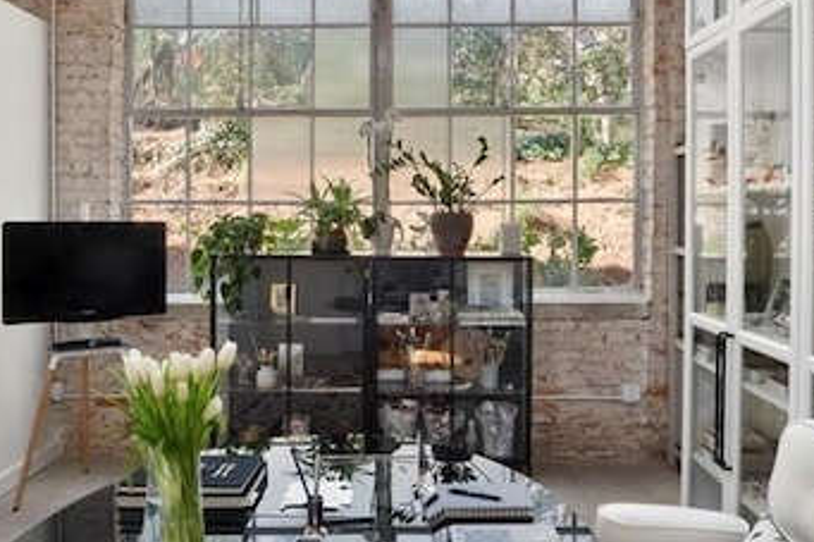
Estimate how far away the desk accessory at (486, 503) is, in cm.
202.1
